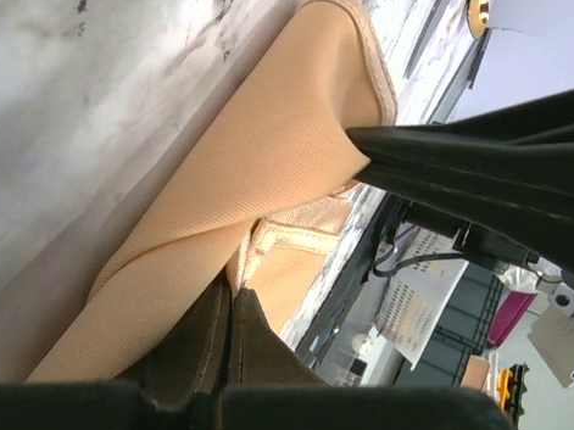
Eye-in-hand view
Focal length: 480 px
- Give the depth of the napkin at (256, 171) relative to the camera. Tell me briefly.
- Depth: 0.3 feet.
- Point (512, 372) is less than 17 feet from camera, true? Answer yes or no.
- yes
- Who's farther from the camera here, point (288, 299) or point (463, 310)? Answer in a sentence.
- That would be point (463, 310).
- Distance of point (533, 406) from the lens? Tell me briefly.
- Maybe 9.1 feet.
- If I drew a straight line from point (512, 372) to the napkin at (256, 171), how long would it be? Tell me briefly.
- Around 9.7 feet, point to point.
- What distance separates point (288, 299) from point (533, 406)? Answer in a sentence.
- The distance is about 10.3 feet.
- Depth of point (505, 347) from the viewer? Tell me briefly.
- 9.1 feet.
